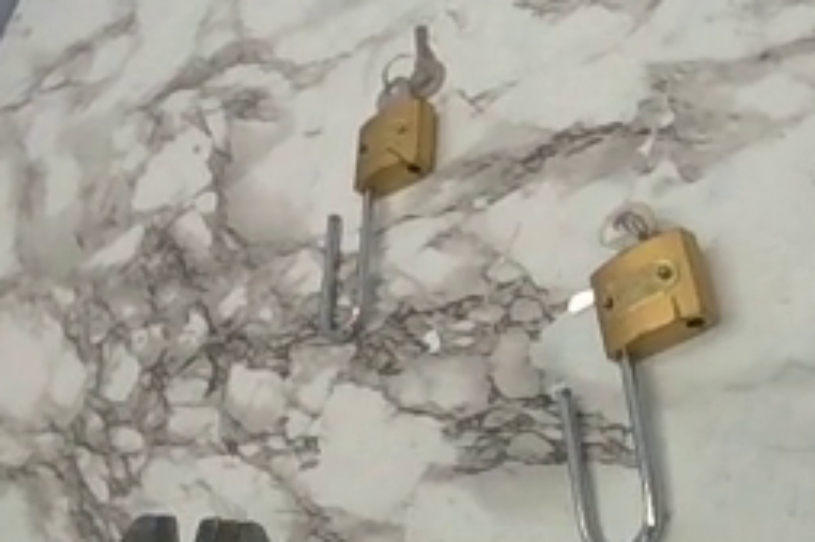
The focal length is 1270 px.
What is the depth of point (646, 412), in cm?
32.8
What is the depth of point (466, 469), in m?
0.367
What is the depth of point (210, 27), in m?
0.582
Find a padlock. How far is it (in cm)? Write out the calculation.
Position in the image: (656, 299)
Opposite edges: (599, 312), (706, 277)
Size in the image = sqrt((706 - 599)^2 + (312 - 277)^2) = 113 px
Real size: about 2.9 cm
Depth = focal length * real size / size in the image = 1270 * 2.9 / 113 = 32.6 cm
